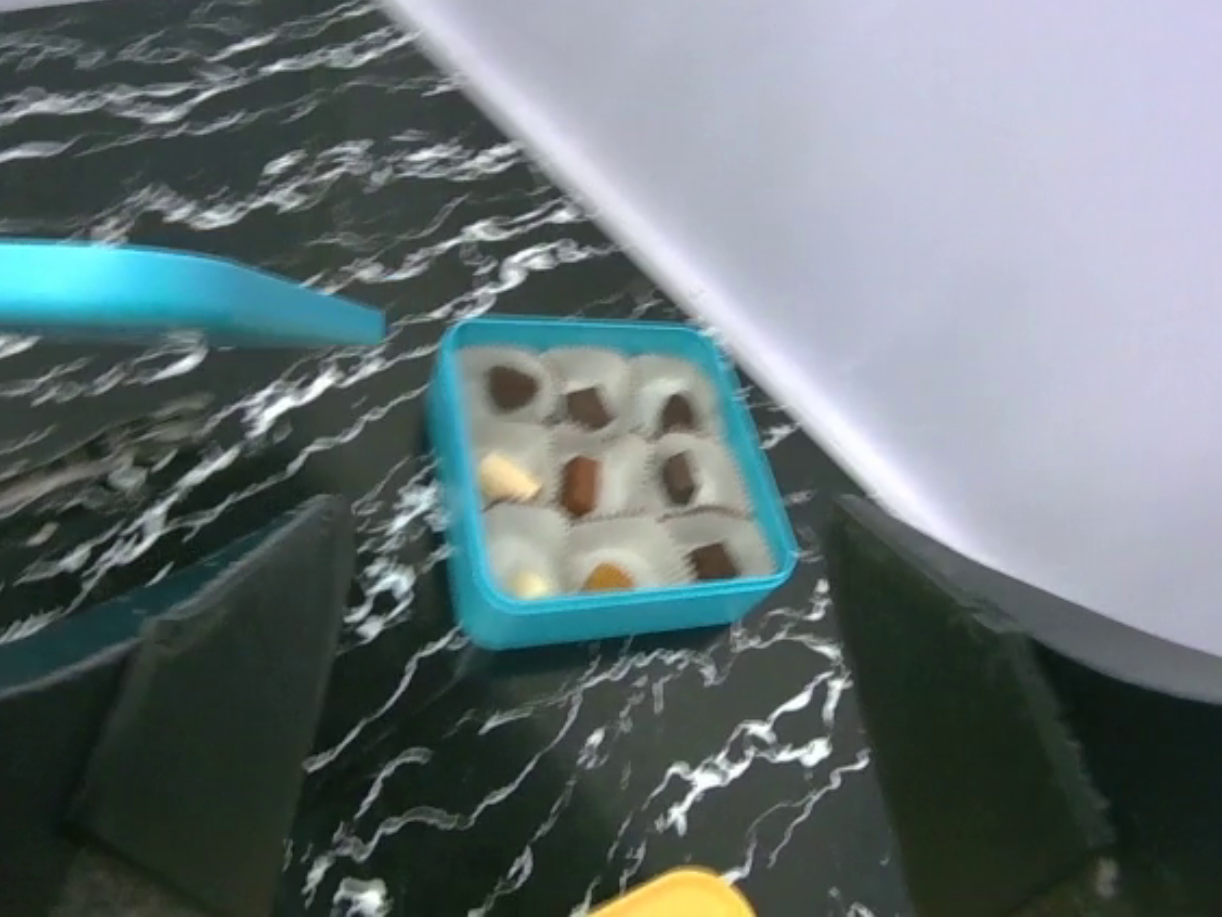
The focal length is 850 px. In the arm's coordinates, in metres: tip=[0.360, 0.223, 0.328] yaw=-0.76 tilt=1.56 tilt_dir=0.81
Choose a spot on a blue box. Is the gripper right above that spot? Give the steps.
Blue box: at (607, 614)
Going straight down, the gripper lands at: (368, 869)
Offset right in the picture ≈ 0.101 m
Offset up in the picture ≈ 0.119 m
Picture right, in the arm's axes = (cos(yaw), sin(yaw)) = (cos(-0.76), sin(-0.76)) = (0.725, -0.689)
Picture up, in the arm's axes = (-sin(yaw), cos(yaw)) = (0.689, 0.725)
Move = offset right · picture right + offset up · picture up = 0.101 · (0.725, -0.689) + 0.119 · (0.689, 0.725) = (0.155, 0.017) m
Target = tip + move = (0.360, 0.223) + (0.155, 0.017) = (0.515, 0.240) m
Length of the move = √(0.155² + 0.017²) = 0.156 m
Lined up (within 0.02 m)? 0.156 ≥ 0.02, so no
